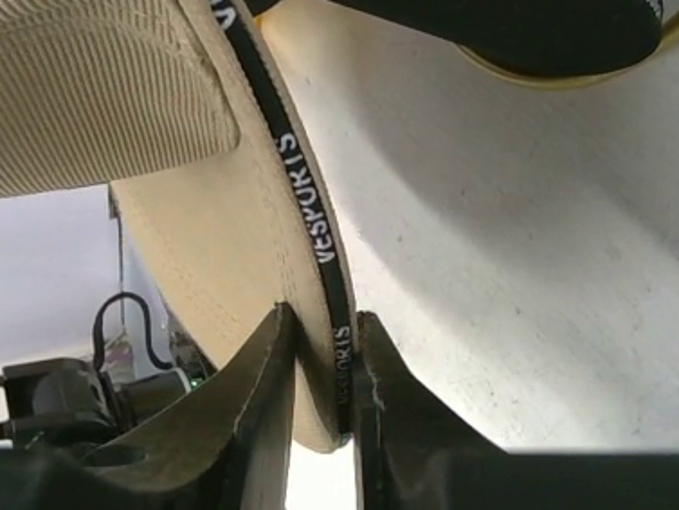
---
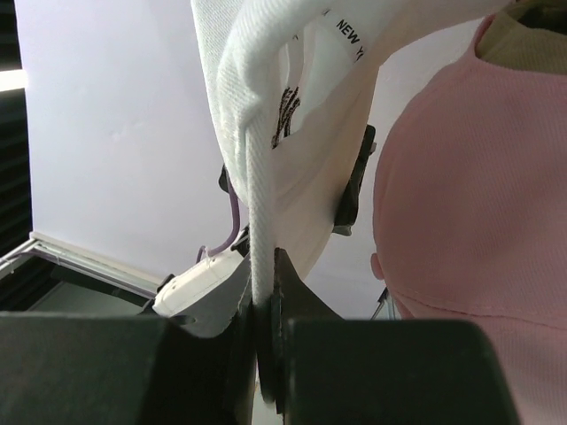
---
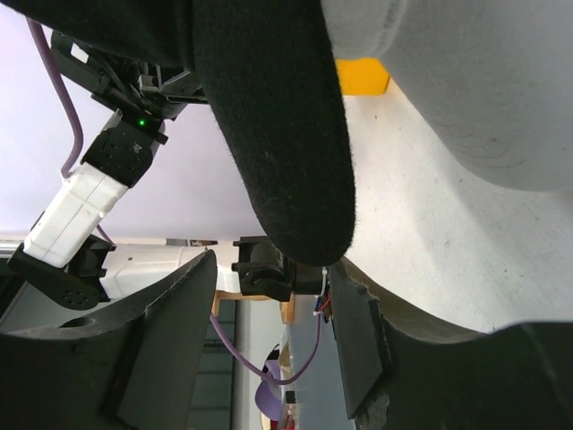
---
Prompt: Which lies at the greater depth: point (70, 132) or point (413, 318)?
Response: point (70, 132)

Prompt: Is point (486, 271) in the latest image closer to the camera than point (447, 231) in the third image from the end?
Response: yep

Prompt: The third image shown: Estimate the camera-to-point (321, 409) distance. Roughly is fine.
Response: ~60 centimeters

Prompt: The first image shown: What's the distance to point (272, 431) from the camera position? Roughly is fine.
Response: ~10 centimeters

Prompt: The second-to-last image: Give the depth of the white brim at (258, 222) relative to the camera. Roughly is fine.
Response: ~9 centimeters

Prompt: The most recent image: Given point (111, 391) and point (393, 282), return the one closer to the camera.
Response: point (111, 391)

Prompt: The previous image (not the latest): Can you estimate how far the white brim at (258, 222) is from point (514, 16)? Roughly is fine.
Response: ~15 centimeters

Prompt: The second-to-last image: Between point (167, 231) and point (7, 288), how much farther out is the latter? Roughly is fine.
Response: ~182 centimeters

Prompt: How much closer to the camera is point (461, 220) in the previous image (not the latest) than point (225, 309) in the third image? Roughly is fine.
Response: 272 centimeters

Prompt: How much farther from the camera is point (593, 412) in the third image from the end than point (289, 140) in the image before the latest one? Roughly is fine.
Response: 5 centimeters

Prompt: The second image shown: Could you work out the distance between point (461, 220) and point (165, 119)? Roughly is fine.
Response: ~71 centimeters

